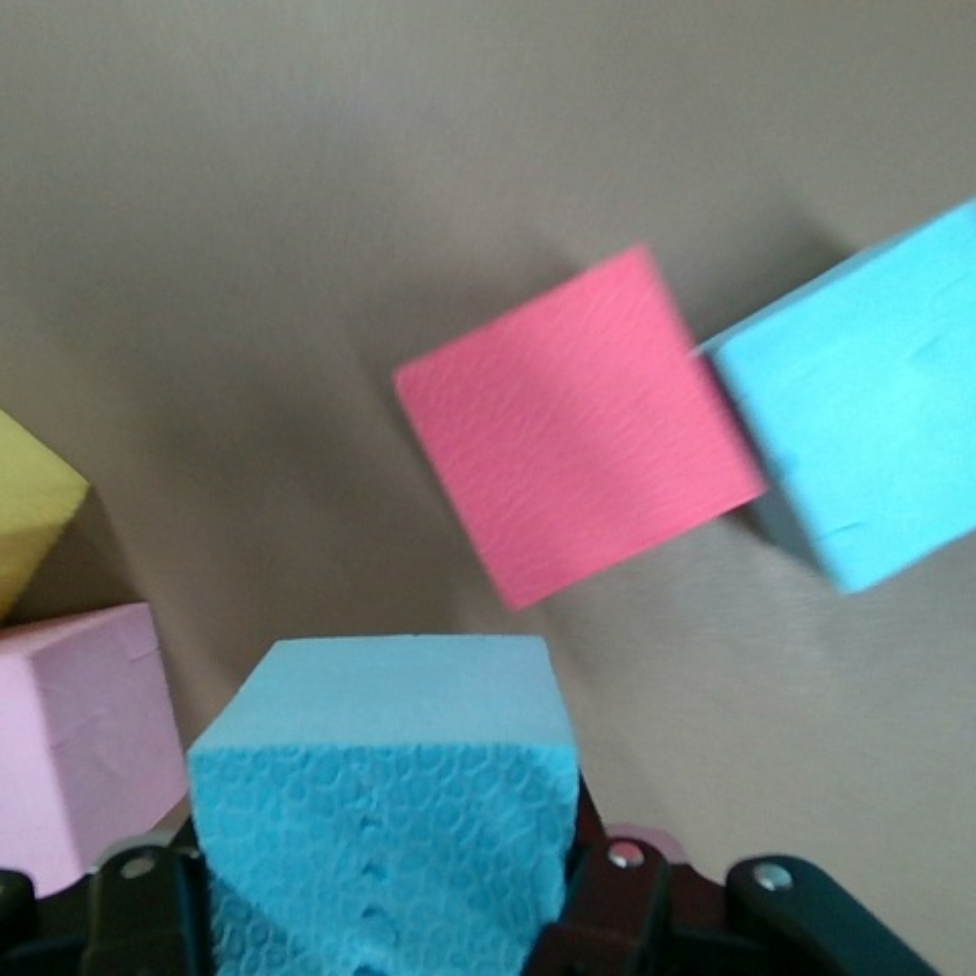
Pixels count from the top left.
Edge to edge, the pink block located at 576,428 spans 59 millimeters.
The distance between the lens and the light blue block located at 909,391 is 158 millimeters.
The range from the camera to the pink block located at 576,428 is 165 millimeters.
